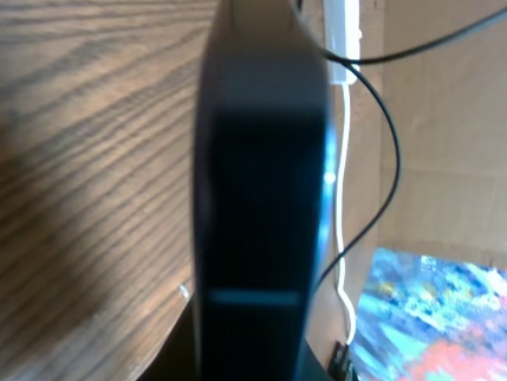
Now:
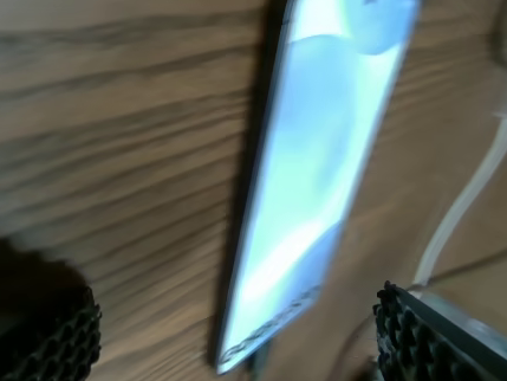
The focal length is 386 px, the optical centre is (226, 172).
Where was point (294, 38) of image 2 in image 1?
out of view
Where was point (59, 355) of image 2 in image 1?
on the gripper
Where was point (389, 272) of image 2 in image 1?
hidden
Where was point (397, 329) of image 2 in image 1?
on the gripper
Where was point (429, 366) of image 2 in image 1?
on the gripper
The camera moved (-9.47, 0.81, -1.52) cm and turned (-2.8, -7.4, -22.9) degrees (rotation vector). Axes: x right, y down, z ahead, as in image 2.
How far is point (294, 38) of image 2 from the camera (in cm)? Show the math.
In image 1: out of view, so can't triangulate
Estimated depth: about 9.6 cm
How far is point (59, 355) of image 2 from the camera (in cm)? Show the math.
In image 1: it moves with the camera, so can't triangulate
Estimated depth: about 8.2 cm
